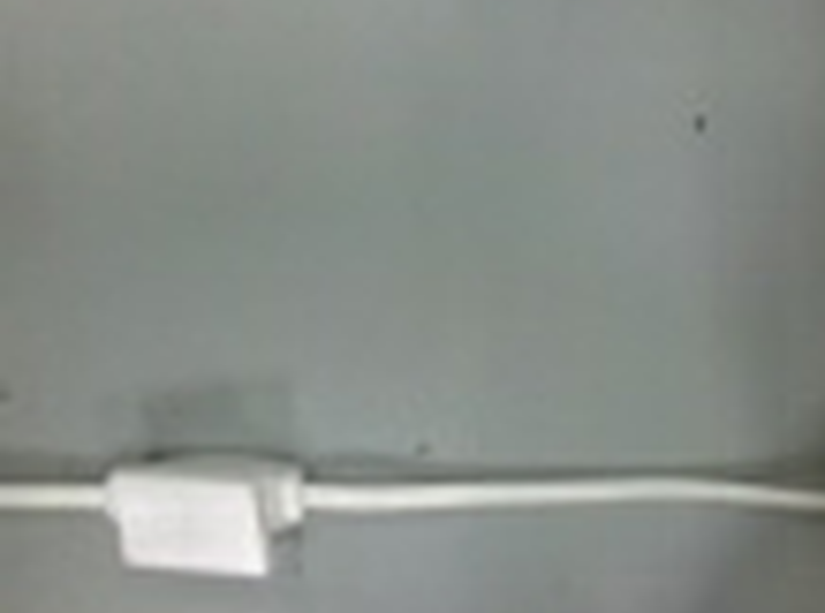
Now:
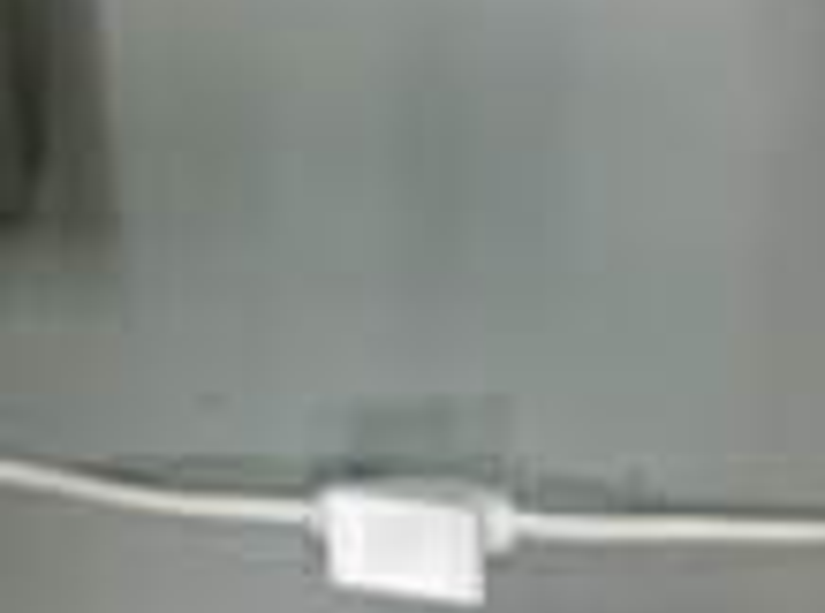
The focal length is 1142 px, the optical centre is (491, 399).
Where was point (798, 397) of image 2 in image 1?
[559, 366]
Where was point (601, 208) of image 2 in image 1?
[355, 193]
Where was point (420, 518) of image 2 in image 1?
[202, 495]
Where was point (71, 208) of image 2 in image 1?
out of view
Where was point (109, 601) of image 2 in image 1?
out of view
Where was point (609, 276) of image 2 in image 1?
[370, 258]
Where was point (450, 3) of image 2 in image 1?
[189, 5]
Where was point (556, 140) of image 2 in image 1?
[305, 130]
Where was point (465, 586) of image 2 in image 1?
[249, 558]
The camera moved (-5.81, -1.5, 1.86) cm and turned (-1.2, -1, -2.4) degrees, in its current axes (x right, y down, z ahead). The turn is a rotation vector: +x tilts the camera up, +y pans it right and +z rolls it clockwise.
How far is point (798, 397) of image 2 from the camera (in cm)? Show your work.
In image 1: (559, 366)
Lens distortion: small
With the camera's turn undone = (559, 366) rotated by (1.2, 1, 2.4) degrees = (581, 345)
Parallax in x = 581 − 798 = -217 px
Pixels from centre = 581 − 491 = 90 px
Depth = (focal length × move right − pixels from centre × move ahead) ÷ parallax = (1142 × (-5.81) − 90 × 1.86) ÷ (-217) = (-6635.02 − 167.4) ÷ (-217) = -6802.42 ÷ (-217) = 31.3 cm
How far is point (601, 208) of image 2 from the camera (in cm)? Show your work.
In image 1: (355, 193)
Lens distortion: small
With the camera's turn undone = (355, 193) rotated by (1.2, 1, 2.4) degrees = (384, 164)
Parallax in x = 384 − 601 = -217 px
Pixels from centre = 384 − 491 = -107 px
Depth = (focal length × move right − pixels from centre × move ahead) ÷ parallax = (1142 × (-5.81) − (-107) × 1.86) ÷ (-217) = (-6635.02 − (-199.02)) ÷ (-217) = -6436 ÷ (-217) = 29.7 cm
